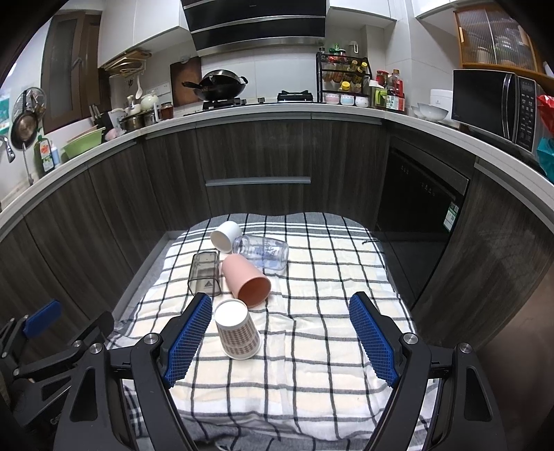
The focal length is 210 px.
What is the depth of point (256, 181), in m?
1.13
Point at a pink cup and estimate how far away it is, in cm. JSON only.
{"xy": [235, 263], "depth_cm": 42.7}
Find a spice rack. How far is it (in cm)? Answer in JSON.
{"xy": [322, 58], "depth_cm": 99.1}
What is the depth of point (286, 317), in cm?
38.8
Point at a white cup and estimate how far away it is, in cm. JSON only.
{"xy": [239, 335], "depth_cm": 29.0}
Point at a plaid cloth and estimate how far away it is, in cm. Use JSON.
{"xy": [310, 390], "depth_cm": 26.9}
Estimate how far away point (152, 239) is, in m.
1.21
